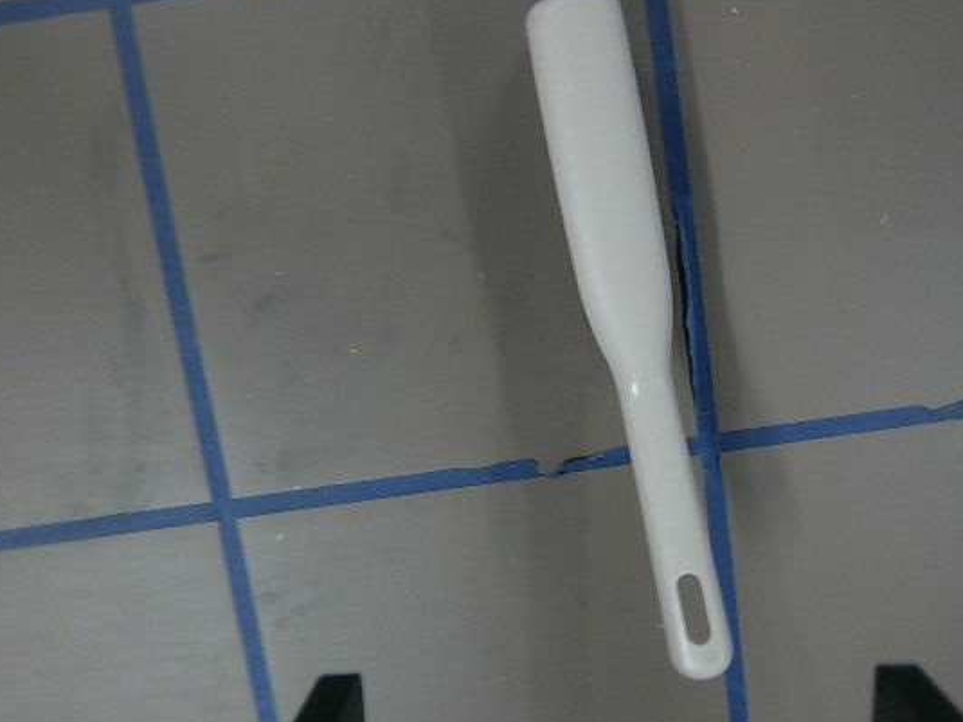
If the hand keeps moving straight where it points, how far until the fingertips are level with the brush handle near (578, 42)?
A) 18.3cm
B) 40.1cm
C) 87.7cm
A) 18.3cm
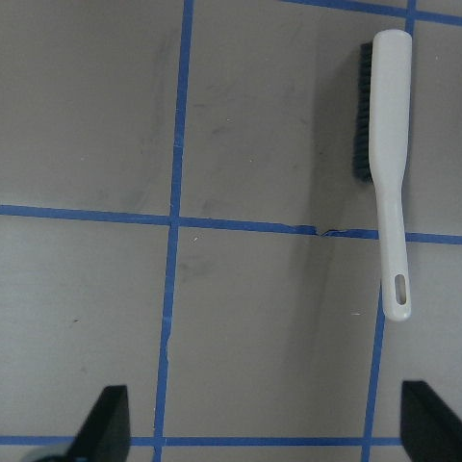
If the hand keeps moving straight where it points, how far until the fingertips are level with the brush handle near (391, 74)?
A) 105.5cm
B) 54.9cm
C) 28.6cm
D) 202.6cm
C) 28.6cm
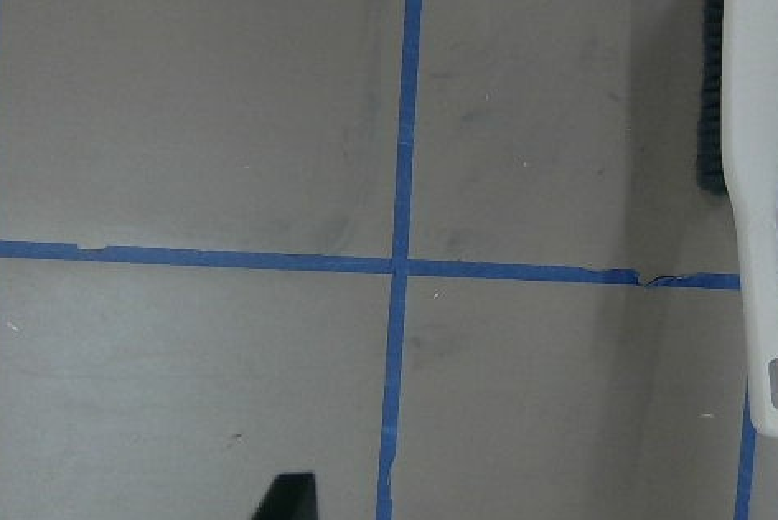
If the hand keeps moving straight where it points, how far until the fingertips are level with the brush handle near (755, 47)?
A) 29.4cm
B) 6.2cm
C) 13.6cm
A) 29.4cm
